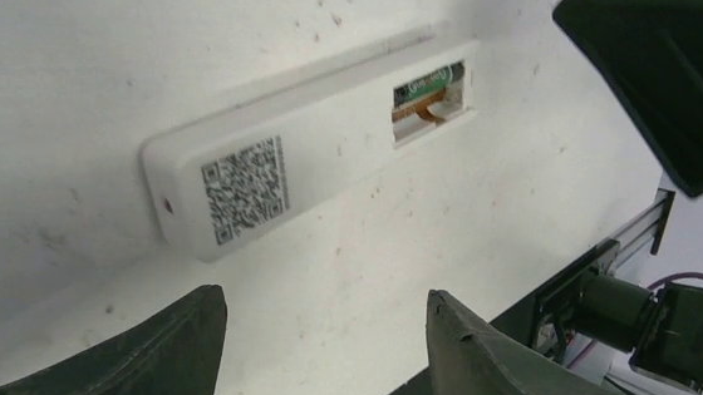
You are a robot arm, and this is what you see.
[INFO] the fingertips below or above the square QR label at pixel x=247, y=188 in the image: below
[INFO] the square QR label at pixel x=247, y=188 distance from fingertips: 39 millimetres
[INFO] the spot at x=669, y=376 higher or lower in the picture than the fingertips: lower
